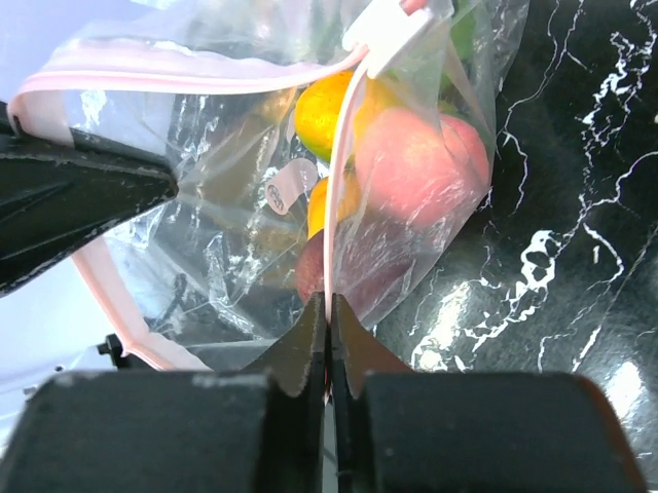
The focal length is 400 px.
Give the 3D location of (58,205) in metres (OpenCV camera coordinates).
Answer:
(-0.091, -0.015, 0.132)

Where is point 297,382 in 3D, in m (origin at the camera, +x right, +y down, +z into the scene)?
(-0.006, 0.024, 0.072)

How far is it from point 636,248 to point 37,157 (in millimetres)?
311

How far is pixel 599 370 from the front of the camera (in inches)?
10.47

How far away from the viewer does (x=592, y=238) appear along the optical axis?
266 mm

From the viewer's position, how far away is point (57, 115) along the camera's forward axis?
0.404 ft

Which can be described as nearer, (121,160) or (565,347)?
(121,160)

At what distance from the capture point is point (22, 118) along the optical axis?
11.8cm

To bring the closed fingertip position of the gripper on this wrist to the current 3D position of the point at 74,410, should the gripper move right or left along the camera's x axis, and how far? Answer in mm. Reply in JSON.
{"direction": "left", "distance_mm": 19}

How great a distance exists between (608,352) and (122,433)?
309 millimetres

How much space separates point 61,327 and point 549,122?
1.613 feet

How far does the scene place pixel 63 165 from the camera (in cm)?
12.4

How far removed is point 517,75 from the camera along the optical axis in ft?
0.96

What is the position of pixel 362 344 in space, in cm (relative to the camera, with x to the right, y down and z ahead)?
(0.7, 2.2, 9.6)

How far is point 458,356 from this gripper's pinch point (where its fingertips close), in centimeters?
21.8

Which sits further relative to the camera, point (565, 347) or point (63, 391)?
point (565, 347)

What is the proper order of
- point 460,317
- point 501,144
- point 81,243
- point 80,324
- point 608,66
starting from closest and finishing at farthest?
point 81,243, point 608,66, point 501,144, point 460,317, point 80,324

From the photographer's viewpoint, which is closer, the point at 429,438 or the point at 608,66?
the point at 429,438

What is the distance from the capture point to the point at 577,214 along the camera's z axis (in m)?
0.27

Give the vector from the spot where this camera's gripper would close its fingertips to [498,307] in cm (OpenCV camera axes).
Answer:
(12.8, 2.4, 15.8)

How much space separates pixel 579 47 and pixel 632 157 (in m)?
0.08

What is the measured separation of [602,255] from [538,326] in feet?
0.21

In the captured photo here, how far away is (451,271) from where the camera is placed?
0.33 meters

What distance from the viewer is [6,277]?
0.450ft

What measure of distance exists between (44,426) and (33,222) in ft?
0.42

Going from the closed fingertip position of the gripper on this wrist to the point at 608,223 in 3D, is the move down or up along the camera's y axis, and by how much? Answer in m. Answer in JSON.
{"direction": "up", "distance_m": 0.037}

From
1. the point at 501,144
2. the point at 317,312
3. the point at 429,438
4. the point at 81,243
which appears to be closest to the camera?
the point at 429,438
